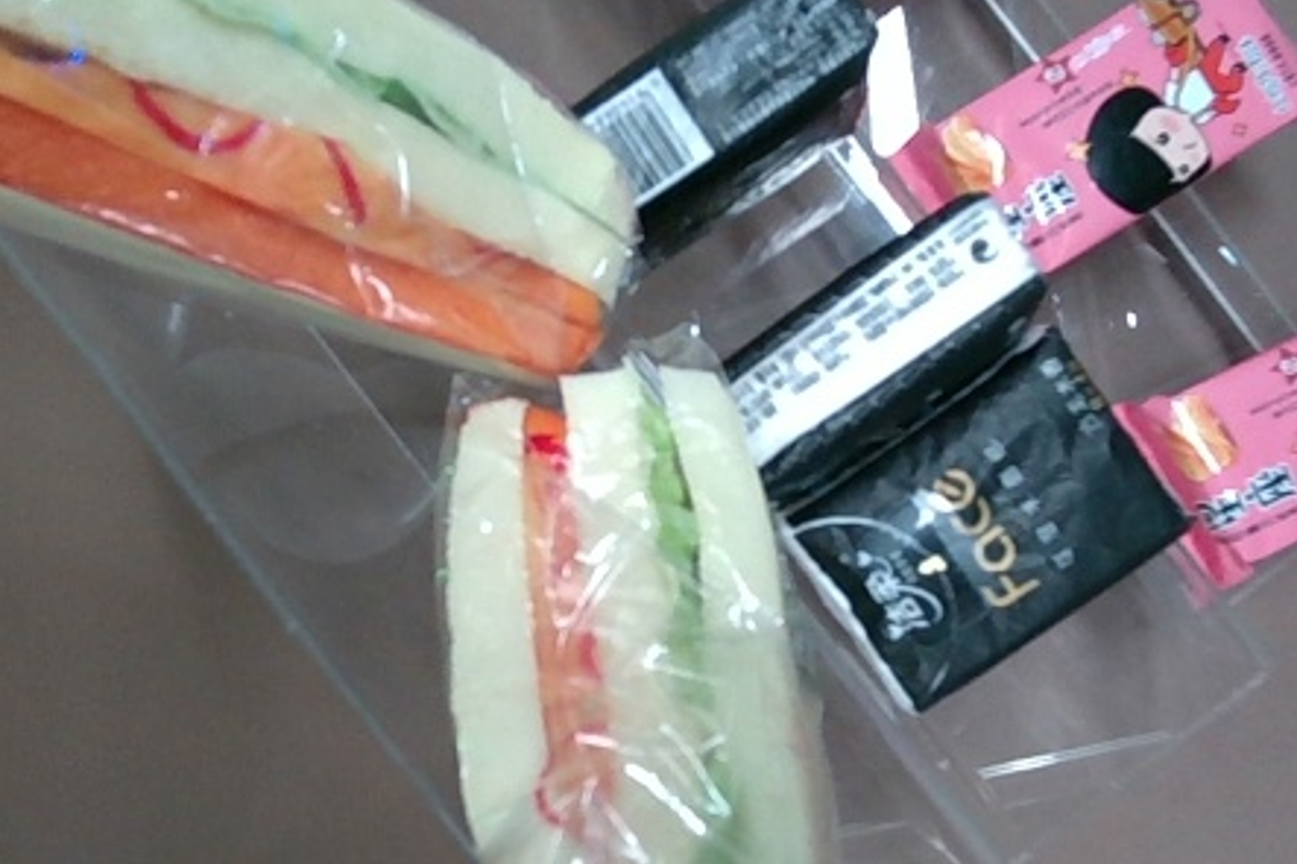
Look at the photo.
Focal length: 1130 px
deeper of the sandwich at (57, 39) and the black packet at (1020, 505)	black packet
